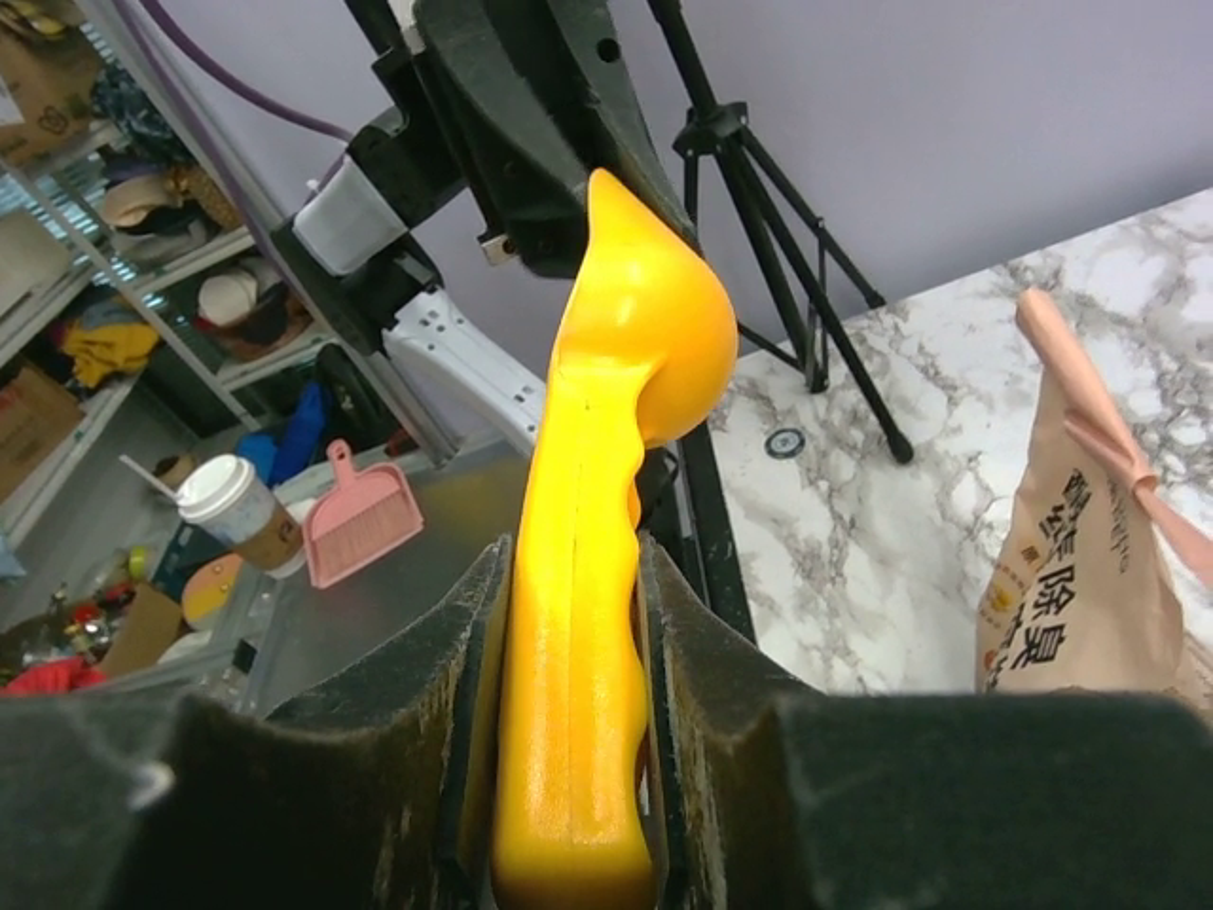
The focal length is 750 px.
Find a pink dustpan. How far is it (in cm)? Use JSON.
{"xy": [361, 522], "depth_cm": 88.5}
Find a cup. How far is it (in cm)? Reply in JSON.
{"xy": [224, 503], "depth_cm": 80.3}
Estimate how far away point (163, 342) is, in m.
2.484
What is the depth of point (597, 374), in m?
0.167
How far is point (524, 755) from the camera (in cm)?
10.0
